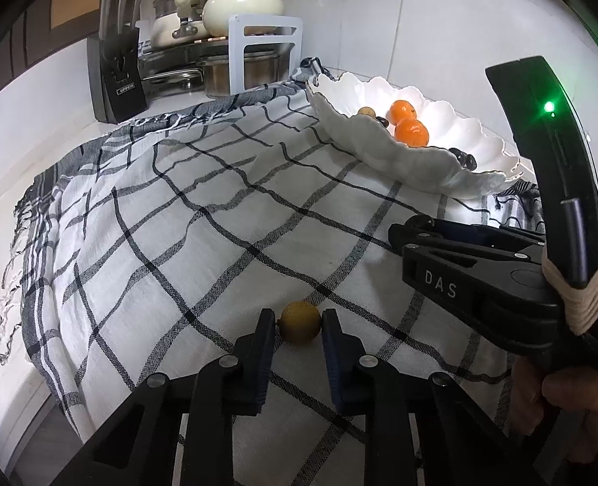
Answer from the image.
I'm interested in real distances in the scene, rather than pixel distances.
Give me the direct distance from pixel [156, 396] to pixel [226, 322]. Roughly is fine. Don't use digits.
three inches
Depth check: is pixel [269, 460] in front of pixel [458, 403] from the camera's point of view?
no
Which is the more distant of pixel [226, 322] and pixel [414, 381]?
pixel [226, 322]
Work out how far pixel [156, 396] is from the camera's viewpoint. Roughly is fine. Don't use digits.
two inches
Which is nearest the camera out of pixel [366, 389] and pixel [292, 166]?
pixel [366, 389]
